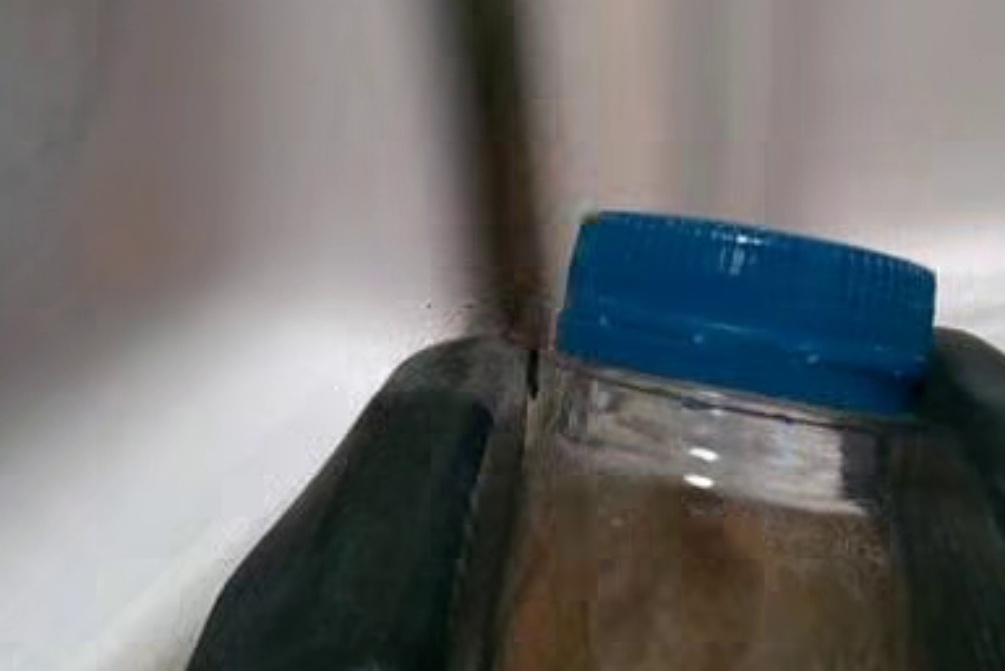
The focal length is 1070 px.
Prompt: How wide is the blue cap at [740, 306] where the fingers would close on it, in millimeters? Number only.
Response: 13

